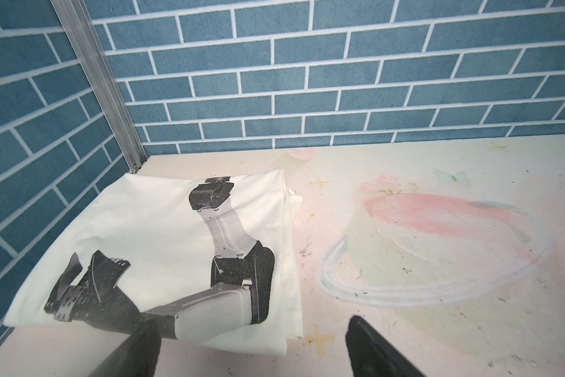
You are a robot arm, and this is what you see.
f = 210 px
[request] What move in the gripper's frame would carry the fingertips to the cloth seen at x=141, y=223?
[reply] Left 14.9 cm; down 7.1 cm; forward 19.5 cm.
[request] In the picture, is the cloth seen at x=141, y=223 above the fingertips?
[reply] Yes.
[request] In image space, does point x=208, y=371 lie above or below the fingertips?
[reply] Below.
